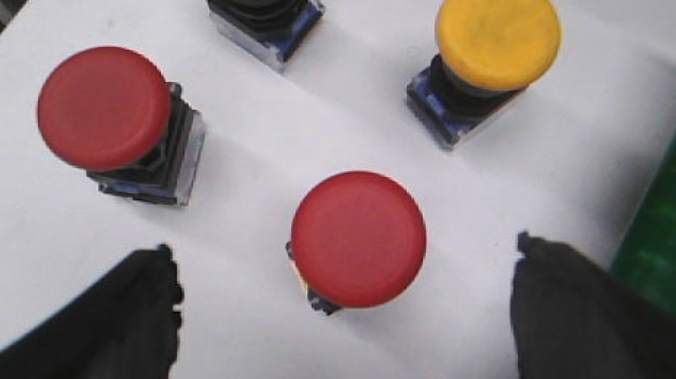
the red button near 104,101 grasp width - 1.5in.
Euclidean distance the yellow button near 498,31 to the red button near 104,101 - 4.7in.
